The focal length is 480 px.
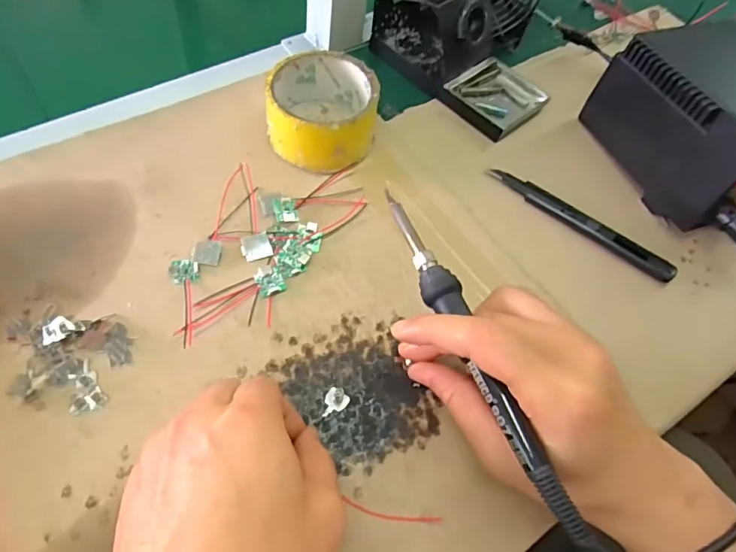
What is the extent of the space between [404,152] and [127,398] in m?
0.279

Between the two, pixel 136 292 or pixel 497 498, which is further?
pixel 136 292

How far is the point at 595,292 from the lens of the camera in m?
0.362

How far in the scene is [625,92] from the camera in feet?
1.339

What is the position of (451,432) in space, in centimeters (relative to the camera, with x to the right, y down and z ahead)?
(4.9, 9.3, 29.4)

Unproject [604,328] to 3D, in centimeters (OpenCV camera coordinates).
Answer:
(16.2, 3.6, 35.2)

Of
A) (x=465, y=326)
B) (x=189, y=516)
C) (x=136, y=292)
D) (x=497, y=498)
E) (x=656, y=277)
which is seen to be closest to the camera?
(x=189, y=516)

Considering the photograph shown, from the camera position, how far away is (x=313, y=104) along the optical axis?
41.9 cm

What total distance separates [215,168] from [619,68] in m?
0.331

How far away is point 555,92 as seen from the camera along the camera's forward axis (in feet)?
1.588

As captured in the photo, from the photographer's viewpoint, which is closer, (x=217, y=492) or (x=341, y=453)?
(x=217, y=492)

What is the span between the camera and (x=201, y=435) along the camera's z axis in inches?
7.71

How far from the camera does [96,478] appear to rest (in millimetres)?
252

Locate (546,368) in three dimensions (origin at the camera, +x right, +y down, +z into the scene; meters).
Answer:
(0.082, 0.043, 0.233)

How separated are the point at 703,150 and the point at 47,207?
466 millimetres

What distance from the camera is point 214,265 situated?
324 millimetres

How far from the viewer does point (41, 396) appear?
26.6cm

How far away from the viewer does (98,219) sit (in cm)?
33.3

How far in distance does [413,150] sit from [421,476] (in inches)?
9.98

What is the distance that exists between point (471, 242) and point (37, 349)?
11.82 inches

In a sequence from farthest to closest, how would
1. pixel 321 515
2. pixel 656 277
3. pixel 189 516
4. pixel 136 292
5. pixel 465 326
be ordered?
pixel 656 277 > pixel 136 292 > pixel 465 326 > pixel 321 515 > pixel 189 516

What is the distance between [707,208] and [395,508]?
303 mm

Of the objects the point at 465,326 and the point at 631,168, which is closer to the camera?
the point at 465,326
